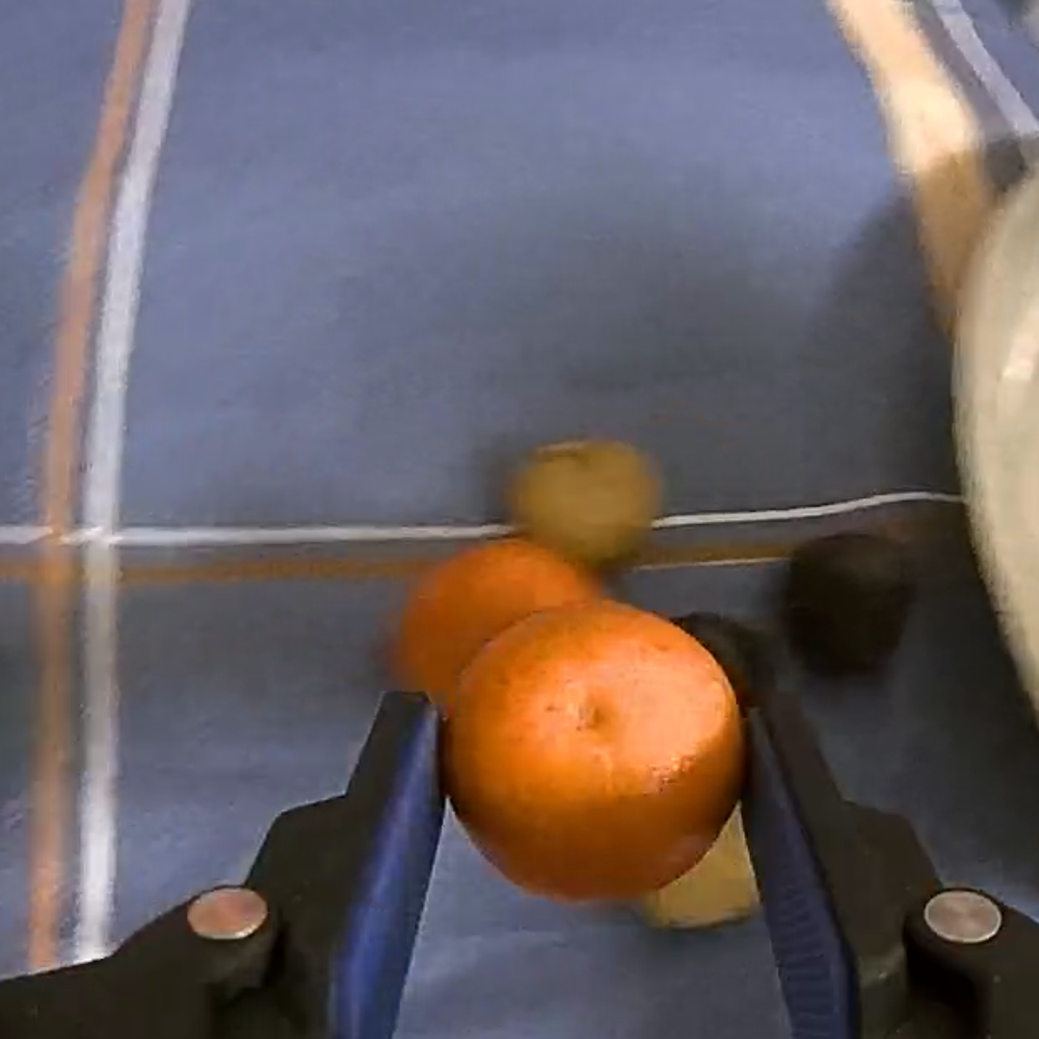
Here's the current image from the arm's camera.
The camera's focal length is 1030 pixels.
Question: Which has the larger depth value, the blue cloth at (102,280) or the orange at (594,740)?
Answer: the blue cloth

Question: I'm wondering whether the orange at (594,740) is less wide than 80 millimetres. Return a boolean.
Answer: true

Question: How much is the distance from the blue cloth at (102,280) to the orange at (594,740)? Measure in millimeters. Roughly is fine. Write numbers in words.
Answer: one hundred sixty-four millimetres

